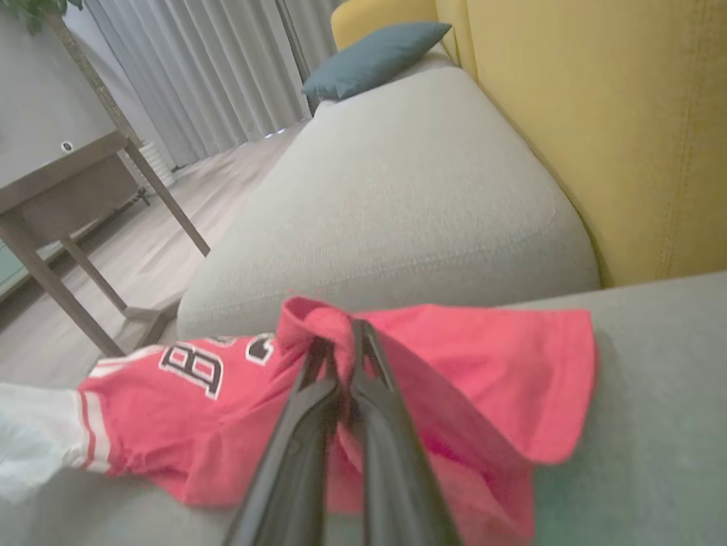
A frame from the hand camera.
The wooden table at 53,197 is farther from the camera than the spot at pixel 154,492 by 0.617 meters.
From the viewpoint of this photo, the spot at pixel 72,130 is 2.799 meters away.
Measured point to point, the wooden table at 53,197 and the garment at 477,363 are 1.034 meters apart.
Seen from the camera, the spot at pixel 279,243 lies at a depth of 0.527 meters.
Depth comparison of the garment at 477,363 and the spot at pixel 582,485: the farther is the garment at 477,363.
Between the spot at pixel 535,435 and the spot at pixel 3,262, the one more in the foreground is the spot at pixel 535,435.
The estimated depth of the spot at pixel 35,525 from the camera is 0.222 meters.
